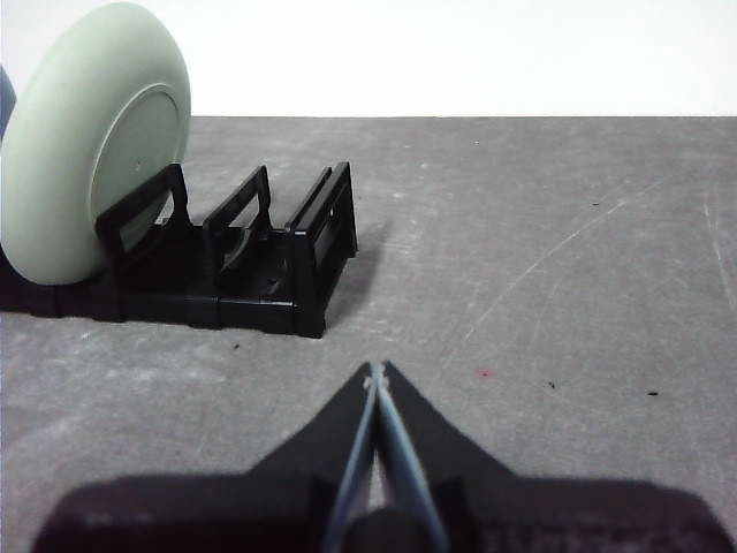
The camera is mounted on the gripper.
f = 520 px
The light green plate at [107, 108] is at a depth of 30.0 centimetres.
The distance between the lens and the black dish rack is 38.7 centimetres.
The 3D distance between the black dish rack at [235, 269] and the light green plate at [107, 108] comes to 13.5 centimetres.
